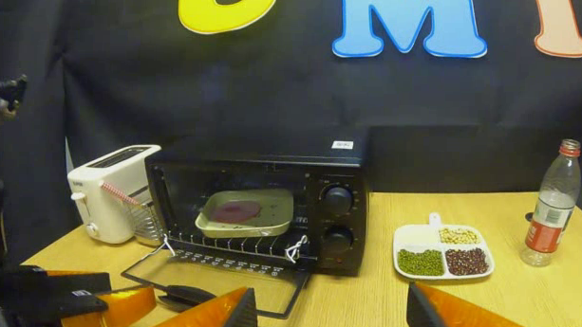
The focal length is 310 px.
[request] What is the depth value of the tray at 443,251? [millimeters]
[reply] 403
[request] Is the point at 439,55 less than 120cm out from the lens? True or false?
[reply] true
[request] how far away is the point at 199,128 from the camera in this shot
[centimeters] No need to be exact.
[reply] 75
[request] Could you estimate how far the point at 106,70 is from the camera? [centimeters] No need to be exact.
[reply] 78
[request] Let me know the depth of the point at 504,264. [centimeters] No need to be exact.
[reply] 36
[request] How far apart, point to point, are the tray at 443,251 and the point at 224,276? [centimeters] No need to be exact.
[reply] 33
